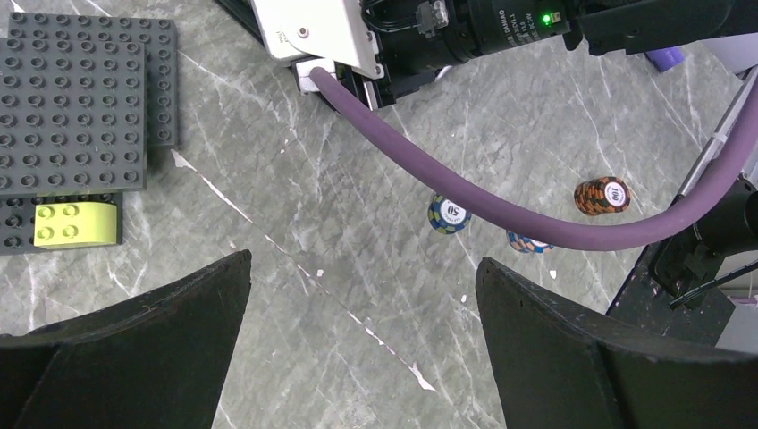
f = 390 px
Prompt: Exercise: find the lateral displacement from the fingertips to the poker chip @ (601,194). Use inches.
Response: 9.5 in right.

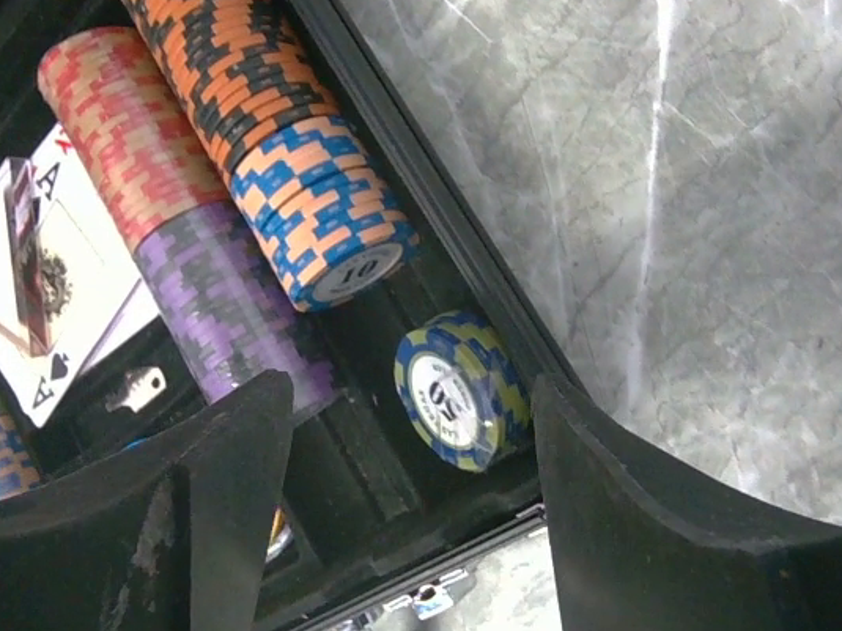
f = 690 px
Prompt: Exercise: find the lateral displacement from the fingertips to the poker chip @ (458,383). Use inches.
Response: 0.5 in right.

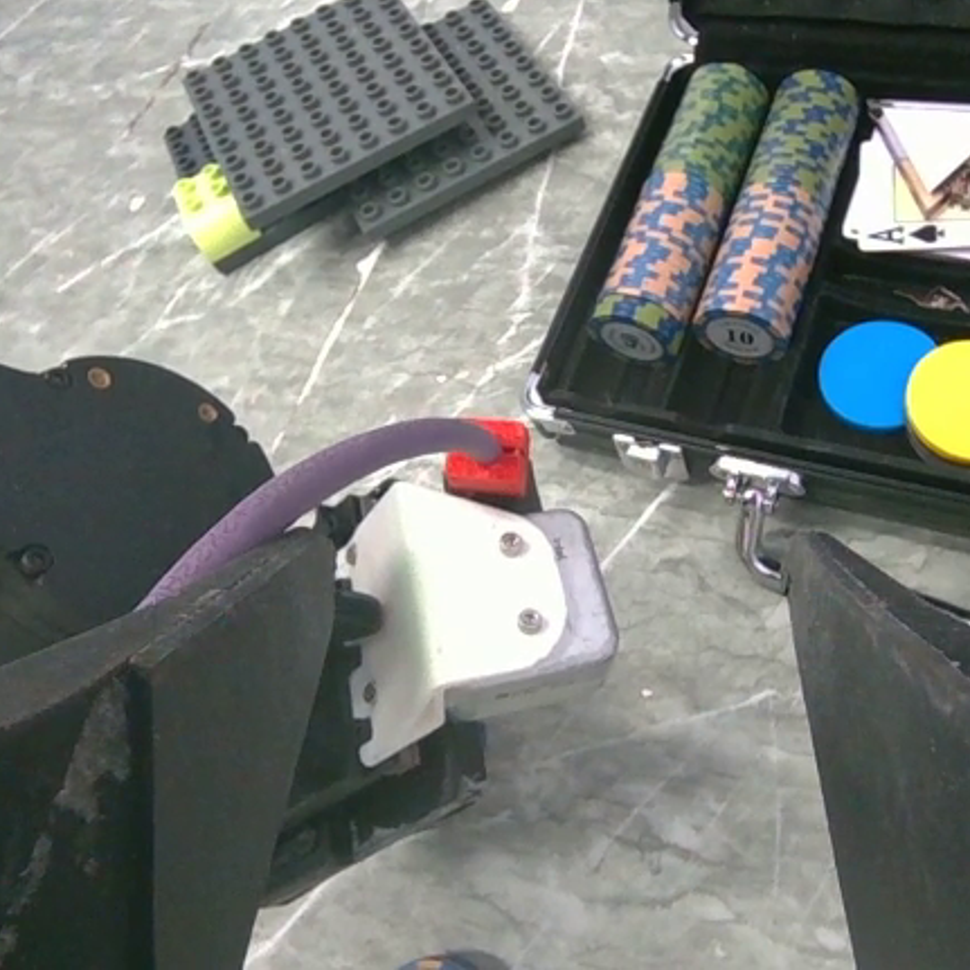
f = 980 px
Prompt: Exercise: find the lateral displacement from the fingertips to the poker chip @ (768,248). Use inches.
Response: 3.0 in right.

